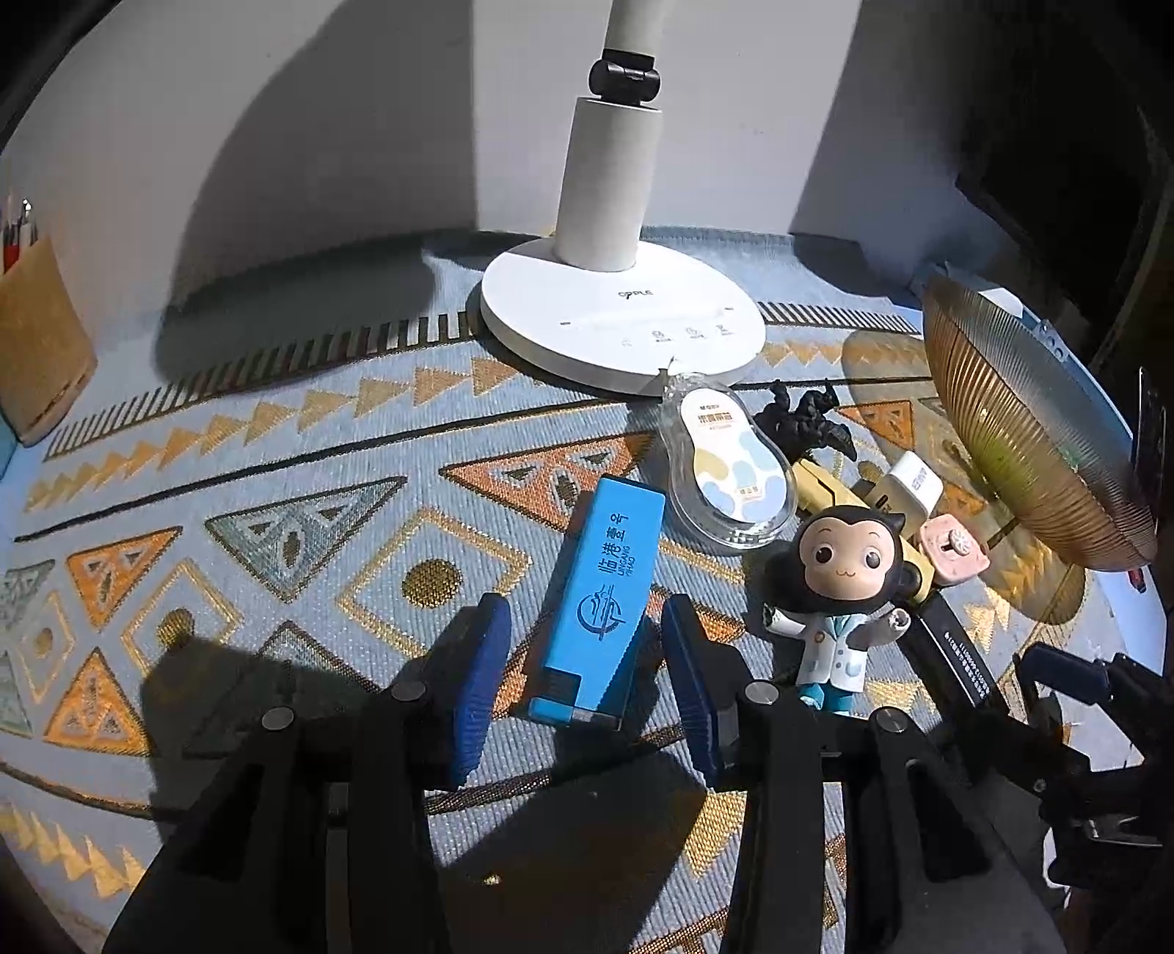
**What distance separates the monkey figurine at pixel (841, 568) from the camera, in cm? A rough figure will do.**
It's roughly 11 cm from the lens.

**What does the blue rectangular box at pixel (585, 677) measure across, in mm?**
Best guess: 23 mm.

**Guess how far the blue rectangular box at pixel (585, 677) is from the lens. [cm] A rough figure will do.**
About 11 cm from the camera.

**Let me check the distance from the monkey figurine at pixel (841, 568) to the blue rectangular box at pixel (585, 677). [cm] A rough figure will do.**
They're about 8 cm apart.

